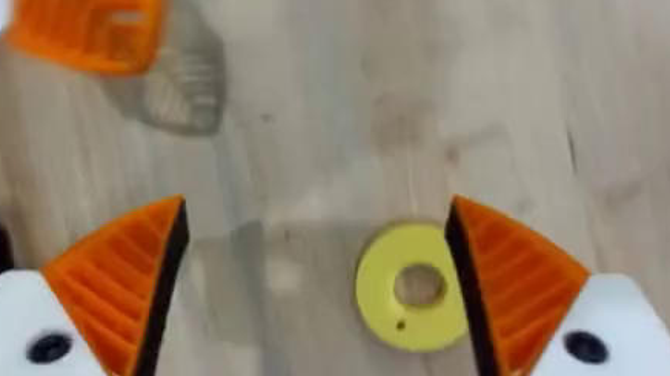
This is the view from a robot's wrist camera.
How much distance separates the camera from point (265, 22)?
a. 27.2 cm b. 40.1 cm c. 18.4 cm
b. 40.1 cm
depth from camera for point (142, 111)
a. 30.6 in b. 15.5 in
b. 15.5 in
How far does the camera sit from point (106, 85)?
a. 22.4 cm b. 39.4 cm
b. 39.4 cm
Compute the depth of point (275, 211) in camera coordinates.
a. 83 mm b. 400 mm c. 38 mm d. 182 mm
b. 400 mm
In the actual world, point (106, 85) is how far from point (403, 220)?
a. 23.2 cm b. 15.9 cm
a. 23.2 cm
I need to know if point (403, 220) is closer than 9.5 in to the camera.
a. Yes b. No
b. No
